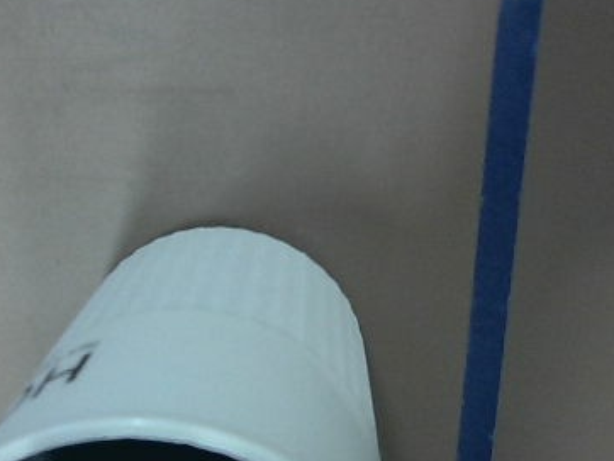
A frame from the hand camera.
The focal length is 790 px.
Could you estimate how far pixel [109, 200] is from the camera in centimeters?
20.6 cm
I'd like the distance from the camera to pixel [22, 268]. (in centimeters)
21.3 cm
Straight-line distance, pixel [22, 268] to pixel [362, 395] in centimeters?
10.2 cm
What's the camera depth reading for pixel [489, 92] in centimeters?
19.4 cm
Work out how far pixel [362, 395] is from the camera's viewpoint. (in centimeters)
17.2 cm
what depth is pixel [250, 90] at
(in centimeters)
19.5 cm
What is the distance between the camera and pixel [34, 105] in centimeters?
19.8 cm
